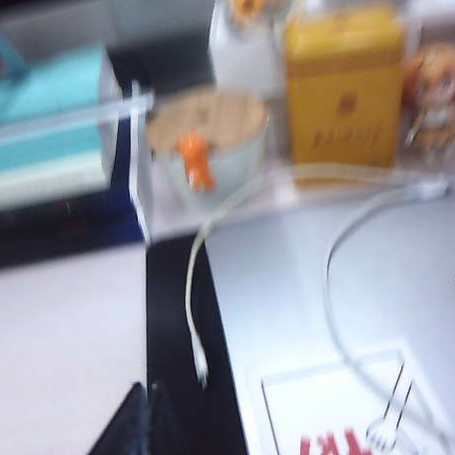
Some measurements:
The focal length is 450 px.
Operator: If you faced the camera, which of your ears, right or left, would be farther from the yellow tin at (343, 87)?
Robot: right
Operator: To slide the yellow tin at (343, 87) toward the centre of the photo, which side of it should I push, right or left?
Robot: right
